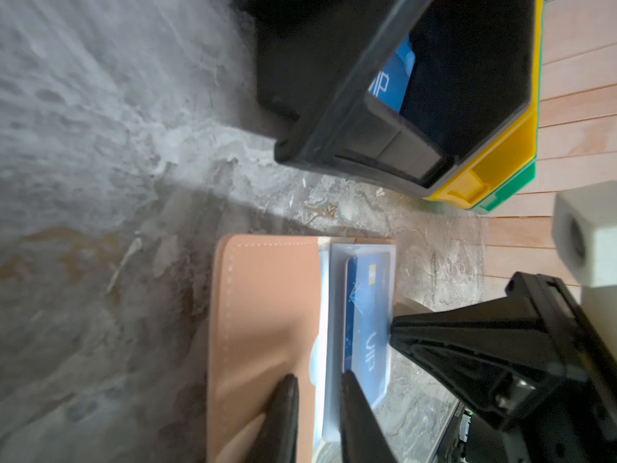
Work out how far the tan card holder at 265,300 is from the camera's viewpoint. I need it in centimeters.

8.4 cm

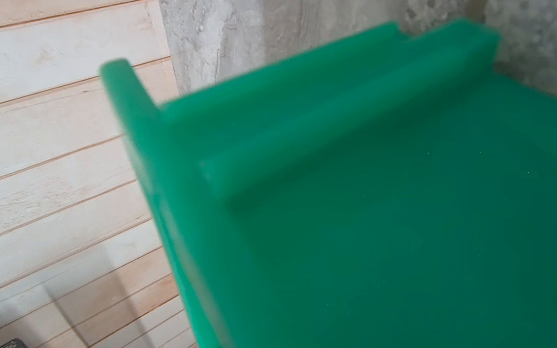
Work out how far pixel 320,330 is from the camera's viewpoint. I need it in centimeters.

3.7 cm

